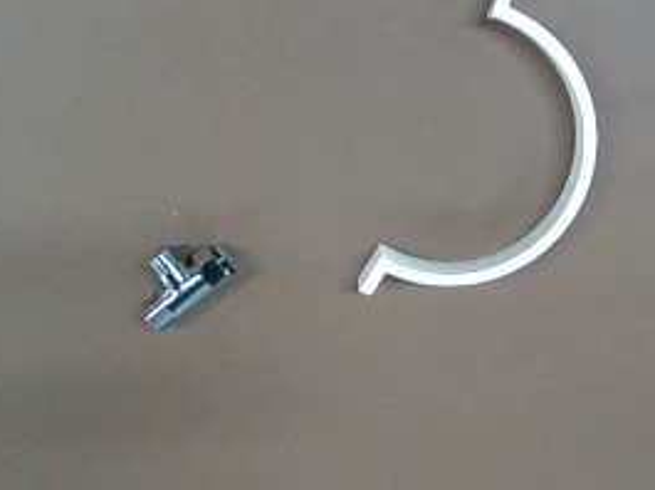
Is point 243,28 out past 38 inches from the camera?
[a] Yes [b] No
b
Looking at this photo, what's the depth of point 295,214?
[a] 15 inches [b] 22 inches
b
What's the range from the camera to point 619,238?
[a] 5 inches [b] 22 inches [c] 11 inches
b
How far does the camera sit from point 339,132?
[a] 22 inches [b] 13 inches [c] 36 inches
a
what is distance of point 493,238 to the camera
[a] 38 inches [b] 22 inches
b
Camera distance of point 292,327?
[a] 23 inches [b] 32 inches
a
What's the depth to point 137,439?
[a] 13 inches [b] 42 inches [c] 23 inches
c
